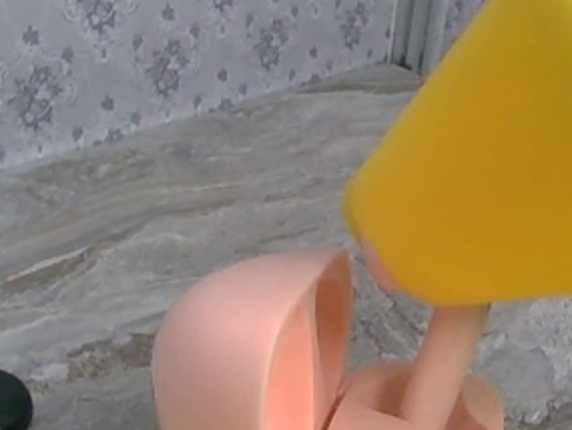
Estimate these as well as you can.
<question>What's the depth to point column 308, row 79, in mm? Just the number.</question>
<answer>795</answer>
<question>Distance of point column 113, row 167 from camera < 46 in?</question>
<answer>Yes.</answer>
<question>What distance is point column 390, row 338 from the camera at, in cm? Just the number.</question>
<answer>44.1</answer>
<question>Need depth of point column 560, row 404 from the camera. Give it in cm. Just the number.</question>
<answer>40.3</answer>
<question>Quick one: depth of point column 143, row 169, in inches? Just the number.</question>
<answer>23.0</answer>
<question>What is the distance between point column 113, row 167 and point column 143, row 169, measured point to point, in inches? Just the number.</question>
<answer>0.8</answer>
